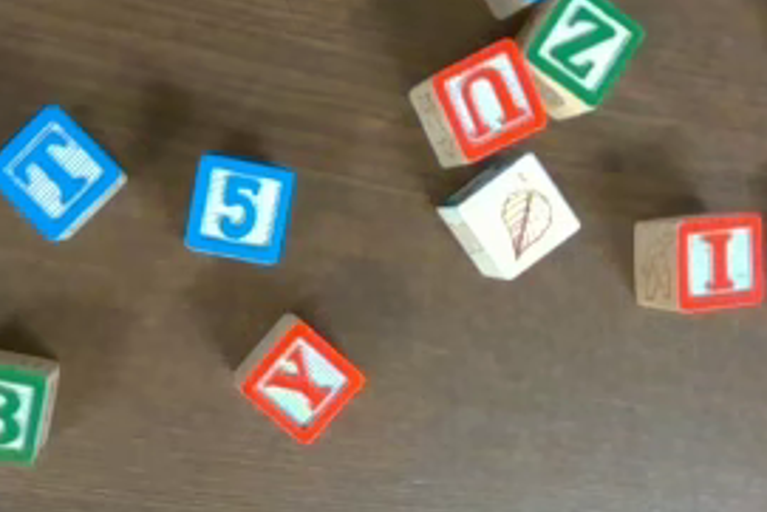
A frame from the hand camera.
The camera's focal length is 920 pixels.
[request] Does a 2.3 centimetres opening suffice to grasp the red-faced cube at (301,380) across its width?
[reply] No.
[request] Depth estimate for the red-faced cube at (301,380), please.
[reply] 298 millimetres.
